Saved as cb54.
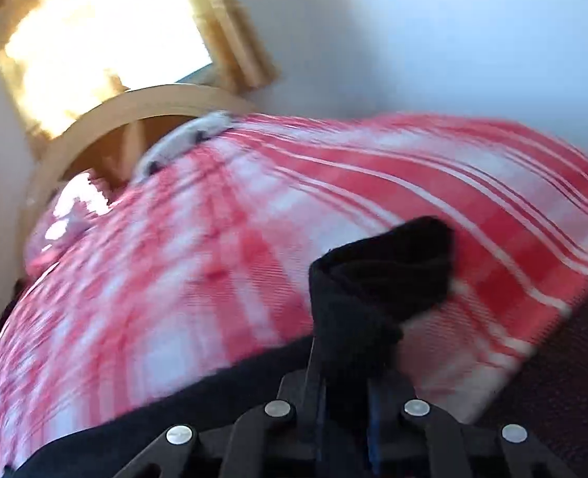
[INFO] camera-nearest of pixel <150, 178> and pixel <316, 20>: pixel <150, 178>
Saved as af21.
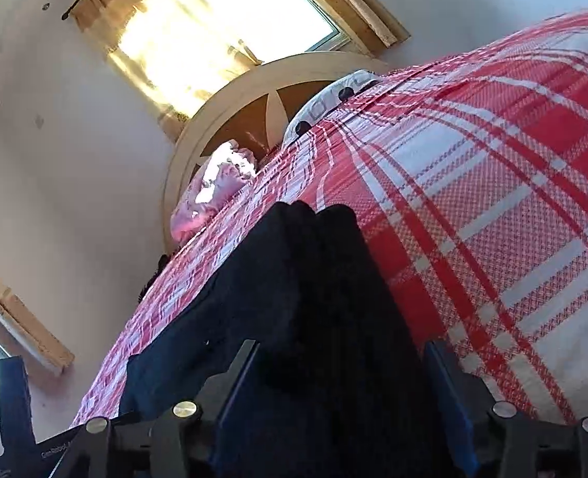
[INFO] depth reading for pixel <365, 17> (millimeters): 1453
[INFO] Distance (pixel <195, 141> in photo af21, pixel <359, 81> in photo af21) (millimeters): 1044
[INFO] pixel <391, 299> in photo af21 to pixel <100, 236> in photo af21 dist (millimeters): 2507
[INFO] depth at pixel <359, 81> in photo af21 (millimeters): 1342
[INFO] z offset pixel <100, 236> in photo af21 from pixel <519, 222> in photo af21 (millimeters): 2015
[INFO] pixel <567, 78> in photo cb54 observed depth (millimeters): 682
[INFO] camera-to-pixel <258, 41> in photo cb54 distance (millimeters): 1583
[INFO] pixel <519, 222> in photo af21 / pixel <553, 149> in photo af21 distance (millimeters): 47
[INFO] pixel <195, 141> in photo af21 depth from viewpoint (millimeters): 1867
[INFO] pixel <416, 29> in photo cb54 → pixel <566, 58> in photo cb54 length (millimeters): 707
